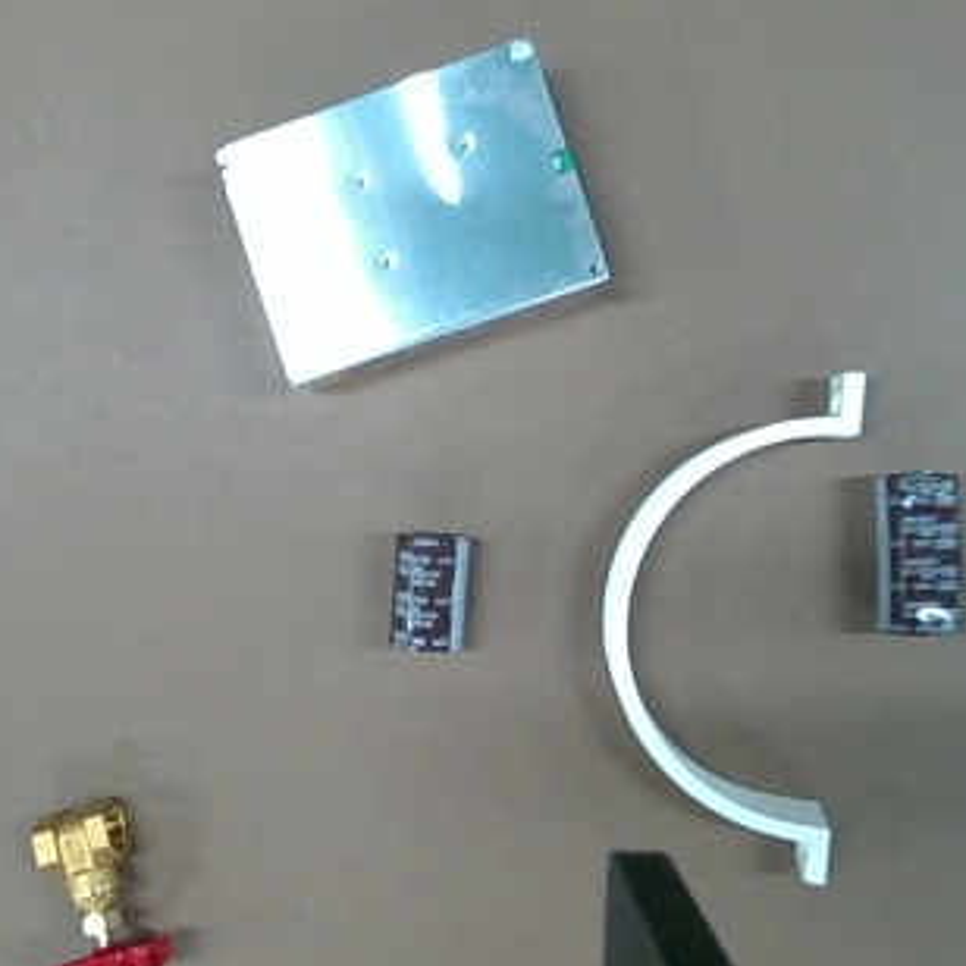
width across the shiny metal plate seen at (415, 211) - 13.0cm
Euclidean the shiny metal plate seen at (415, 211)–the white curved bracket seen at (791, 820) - 28.0cm
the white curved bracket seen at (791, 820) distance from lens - 47.4cm
